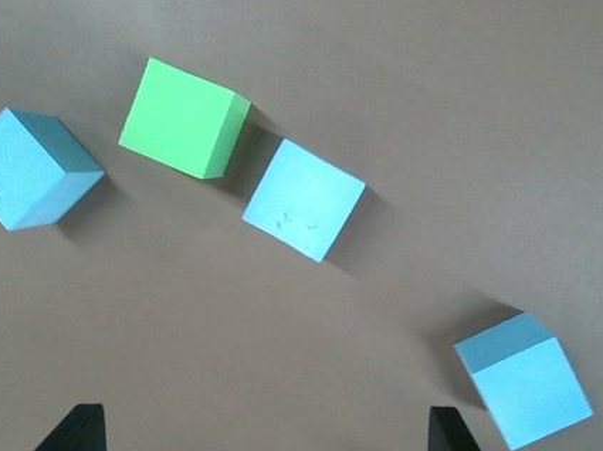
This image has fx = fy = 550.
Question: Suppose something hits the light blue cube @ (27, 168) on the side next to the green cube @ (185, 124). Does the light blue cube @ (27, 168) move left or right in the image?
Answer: left

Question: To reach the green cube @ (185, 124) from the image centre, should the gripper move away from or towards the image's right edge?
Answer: away from

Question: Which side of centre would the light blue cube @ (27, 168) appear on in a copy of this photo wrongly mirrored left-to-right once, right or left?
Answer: right

